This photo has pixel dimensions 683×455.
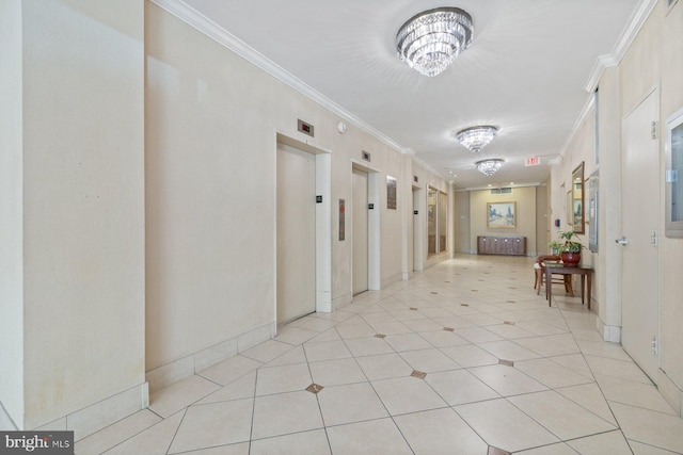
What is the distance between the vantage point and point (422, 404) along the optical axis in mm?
2121

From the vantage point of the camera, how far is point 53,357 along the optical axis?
169 cm

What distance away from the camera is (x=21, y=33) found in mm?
1595

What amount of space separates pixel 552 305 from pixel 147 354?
18.1ft

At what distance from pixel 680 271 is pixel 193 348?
3618 mm

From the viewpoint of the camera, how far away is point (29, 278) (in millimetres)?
1606

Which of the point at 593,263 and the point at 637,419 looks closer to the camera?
the point at 637,419

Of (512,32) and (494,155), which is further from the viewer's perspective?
(494,155)

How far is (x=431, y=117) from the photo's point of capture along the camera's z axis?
5.03m

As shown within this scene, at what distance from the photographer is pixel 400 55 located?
296 cm

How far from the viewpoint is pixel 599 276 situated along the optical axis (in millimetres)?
3527

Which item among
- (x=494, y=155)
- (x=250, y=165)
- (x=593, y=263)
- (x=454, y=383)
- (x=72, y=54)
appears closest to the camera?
(x=72, y=54)

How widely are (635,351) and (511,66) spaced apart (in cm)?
313

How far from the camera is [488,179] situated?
11719 millimetres

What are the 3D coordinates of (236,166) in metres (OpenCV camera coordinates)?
(-1.04, -0.60, 2.98)

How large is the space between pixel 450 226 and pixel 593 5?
32.7 feet

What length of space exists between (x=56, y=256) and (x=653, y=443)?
3.57 meters

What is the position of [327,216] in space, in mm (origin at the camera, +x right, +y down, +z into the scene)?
(-213, -158, 4445)

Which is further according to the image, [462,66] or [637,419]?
[462,66]

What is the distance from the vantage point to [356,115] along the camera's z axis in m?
4.92

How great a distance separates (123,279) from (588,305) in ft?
19.5

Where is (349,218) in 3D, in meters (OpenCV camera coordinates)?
(0.13, -0.14, 4.99)

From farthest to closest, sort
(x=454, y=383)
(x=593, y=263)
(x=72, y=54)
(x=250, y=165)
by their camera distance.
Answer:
(x=593, y=263) > (x=250, y=165) > (x=454, y=383) > (x=72, y=54)
